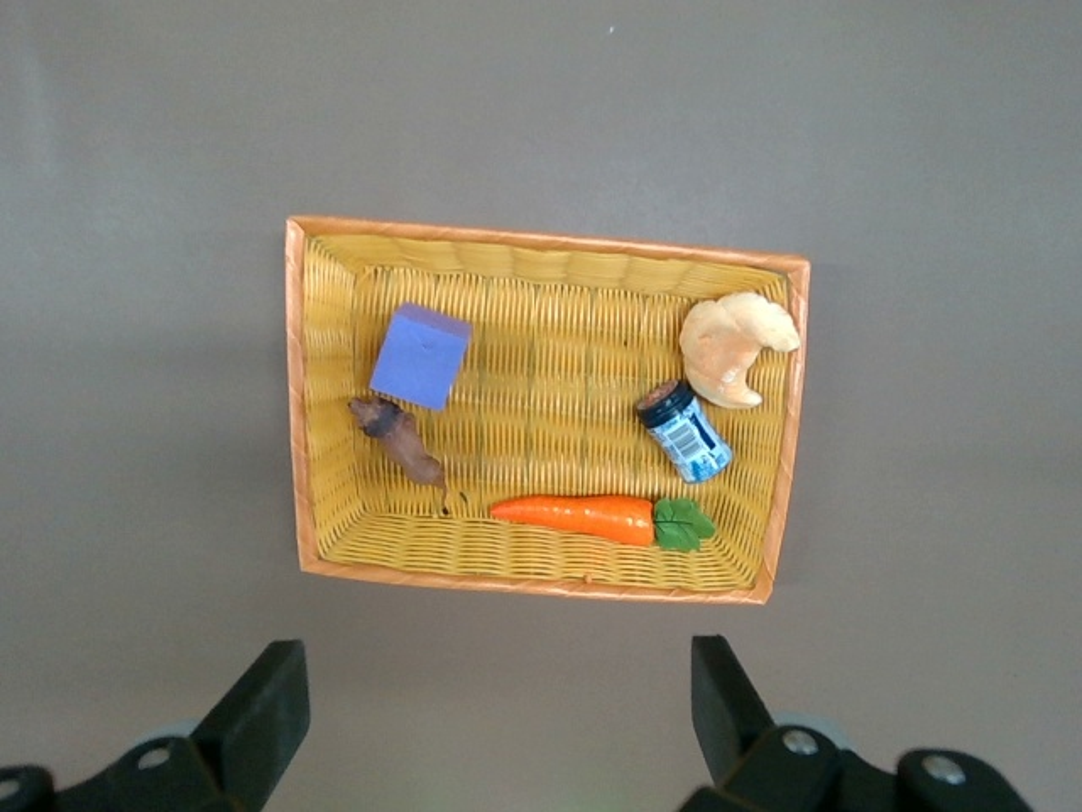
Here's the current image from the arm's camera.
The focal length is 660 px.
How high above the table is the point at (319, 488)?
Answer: Its height is 5.7 cm.
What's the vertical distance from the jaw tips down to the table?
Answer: The drop is 41.0 cm.
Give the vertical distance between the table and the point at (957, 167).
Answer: Its height is 0.0 cm.
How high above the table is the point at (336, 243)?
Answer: It's 5.5 cm up.
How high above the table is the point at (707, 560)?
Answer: It's 2.8 cm up.
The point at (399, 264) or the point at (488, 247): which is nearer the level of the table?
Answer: The point at (399, 264) is lower.
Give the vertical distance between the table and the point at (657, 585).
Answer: Its height is 5.4 cm.
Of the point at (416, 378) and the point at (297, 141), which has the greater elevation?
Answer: It's the point at (416, 378).
